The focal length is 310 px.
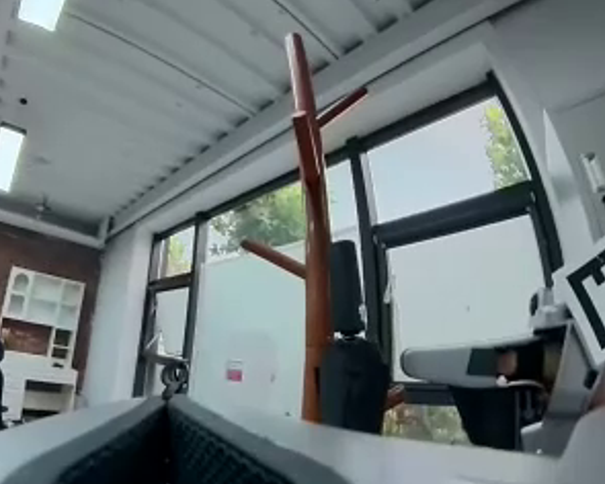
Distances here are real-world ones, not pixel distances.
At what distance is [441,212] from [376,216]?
412 mm

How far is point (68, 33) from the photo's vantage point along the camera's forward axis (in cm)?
128.5

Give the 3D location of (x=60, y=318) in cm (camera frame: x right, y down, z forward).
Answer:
(-301.8, 104.4, 306.7)

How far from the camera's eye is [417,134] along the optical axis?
2.075m

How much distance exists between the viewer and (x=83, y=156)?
2404 mm

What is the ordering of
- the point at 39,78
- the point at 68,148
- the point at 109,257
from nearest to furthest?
the point at 39,78 < the point at 68,148 < the point at 109,257

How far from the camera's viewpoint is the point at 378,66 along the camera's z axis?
180.0 cm

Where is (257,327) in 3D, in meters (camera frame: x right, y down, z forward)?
(-0.320, 0.653, 2.349)

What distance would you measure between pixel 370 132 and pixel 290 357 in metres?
1.632

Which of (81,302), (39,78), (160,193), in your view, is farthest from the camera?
(81,302)

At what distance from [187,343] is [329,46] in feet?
8.643

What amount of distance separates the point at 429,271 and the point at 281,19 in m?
1.596

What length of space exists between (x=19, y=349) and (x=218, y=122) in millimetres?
3663

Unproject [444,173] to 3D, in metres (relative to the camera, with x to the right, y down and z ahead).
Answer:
(0.847, -0.392, 1.913)

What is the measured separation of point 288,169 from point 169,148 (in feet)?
3.579

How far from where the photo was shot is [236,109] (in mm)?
2232

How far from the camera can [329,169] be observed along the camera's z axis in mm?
2370

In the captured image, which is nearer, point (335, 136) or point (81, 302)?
point (335, 136)

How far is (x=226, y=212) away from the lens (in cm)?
295.6

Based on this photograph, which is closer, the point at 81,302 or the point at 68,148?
the point at 68,148

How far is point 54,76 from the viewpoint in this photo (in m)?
1.521

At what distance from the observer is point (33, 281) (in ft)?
9.324
